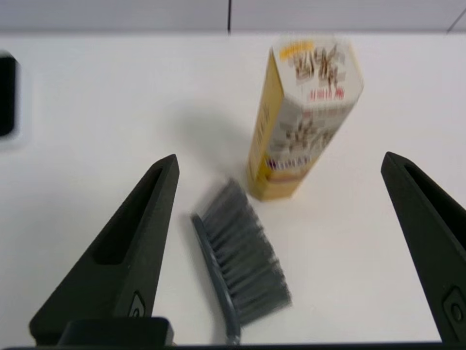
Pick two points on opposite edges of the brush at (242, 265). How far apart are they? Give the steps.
Real size ≈ 15.9 cm
Endpoints: (221, 189), (258, 318)
Apparent size = √((258 − 221)² + (318 − 189)²) = 134 px
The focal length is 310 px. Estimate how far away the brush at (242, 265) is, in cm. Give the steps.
Depth = focal length × real size / apparent size = 310 × 15.9 / 134 = 36.8 cm
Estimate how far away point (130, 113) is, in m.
0.45
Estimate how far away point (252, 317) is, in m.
0.34
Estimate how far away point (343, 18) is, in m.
0.55
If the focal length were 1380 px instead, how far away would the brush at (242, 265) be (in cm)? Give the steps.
Depth = focal length × real size / apparent size = 1380 × 15.9 / 134 = 163.7 cm
